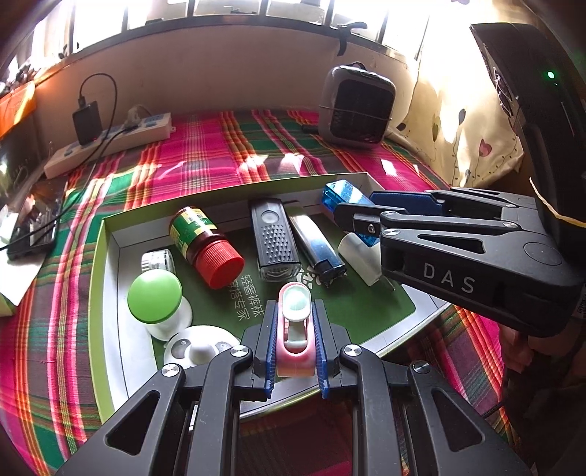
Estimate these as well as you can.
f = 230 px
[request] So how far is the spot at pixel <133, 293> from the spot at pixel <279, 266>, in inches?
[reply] 3.6 inches.
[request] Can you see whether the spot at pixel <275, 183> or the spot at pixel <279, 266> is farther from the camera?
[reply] The spot at pixel <275, 183>.
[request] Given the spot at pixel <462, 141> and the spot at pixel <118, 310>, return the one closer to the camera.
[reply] The spot at pixel <118, 310>.
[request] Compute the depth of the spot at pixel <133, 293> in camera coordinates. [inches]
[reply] 3.9 inches.
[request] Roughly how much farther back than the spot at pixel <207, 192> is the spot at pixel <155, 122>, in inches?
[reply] 4.3 inches.
